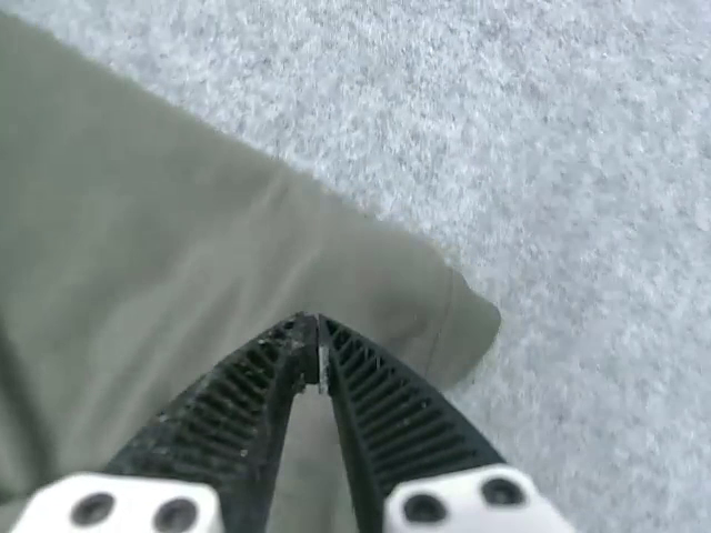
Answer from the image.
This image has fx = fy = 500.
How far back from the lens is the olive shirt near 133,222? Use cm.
17.6 centimeters.
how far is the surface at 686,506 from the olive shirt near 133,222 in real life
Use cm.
27.0 centimeters.
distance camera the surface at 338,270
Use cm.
18.4 centimeters.
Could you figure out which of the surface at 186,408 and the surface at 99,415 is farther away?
The surface at 99,415.
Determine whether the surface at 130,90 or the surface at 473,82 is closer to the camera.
The surface at 130,90.
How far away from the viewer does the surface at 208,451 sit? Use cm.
8.6 centimeters.
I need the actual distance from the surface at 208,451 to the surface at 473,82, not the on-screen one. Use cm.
18.3 centimeters.
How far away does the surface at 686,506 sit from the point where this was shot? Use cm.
23.3 centimeters.
